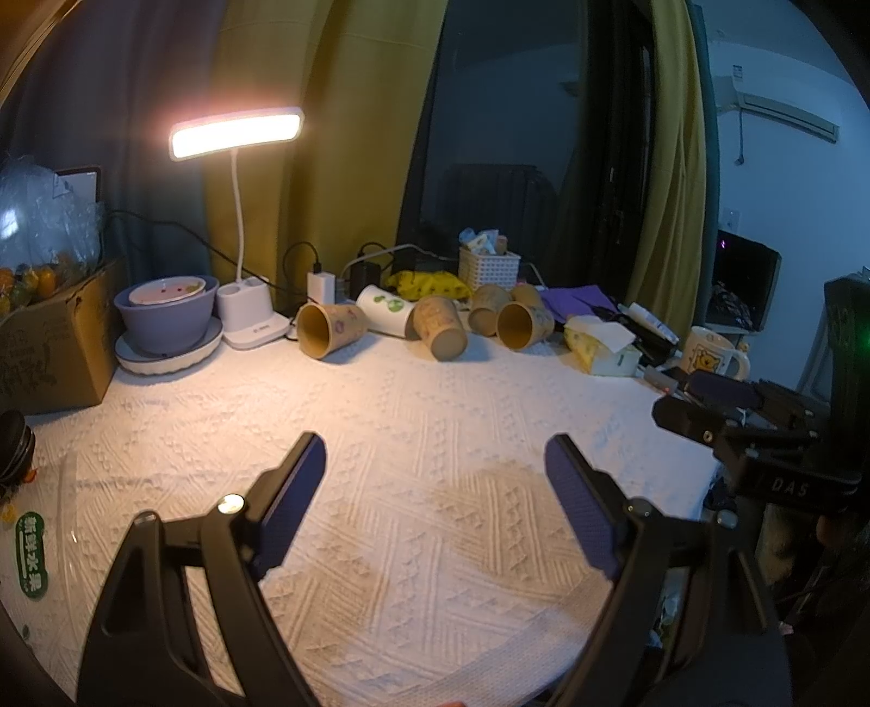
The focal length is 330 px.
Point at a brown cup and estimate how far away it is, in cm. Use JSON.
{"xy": [342, 320], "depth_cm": 41.8}
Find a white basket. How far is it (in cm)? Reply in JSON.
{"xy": [478, 271], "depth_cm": 60.9}
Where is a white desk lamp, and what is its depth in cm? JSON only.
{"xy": [249, 317], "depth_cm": 44.6}
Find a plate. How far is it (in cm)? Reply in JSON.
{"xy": [185, 359], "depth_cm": 32.9}
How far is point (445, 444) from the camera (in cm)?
30.2
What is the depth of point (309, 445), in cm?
10.1
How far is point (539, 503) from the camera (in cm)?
24.2
